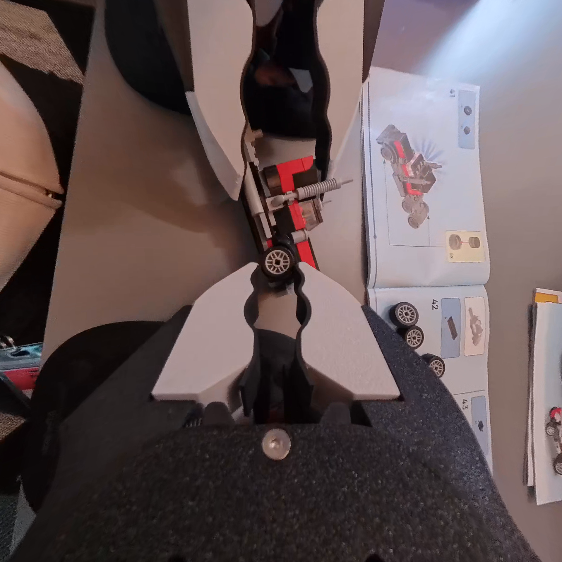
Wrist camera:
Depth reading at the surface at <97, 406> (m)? 0.060
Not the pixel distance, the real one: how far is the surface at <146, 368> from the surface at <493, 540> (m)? 0.083
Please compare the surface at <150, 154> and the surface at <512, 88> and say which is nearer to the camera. surface at <150, 154>
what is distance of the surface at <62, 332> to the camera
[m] 0.154
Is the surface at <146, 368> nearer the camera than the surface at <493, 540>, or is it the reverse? surface at <493, 540>
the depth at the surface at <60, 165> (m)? 0.217
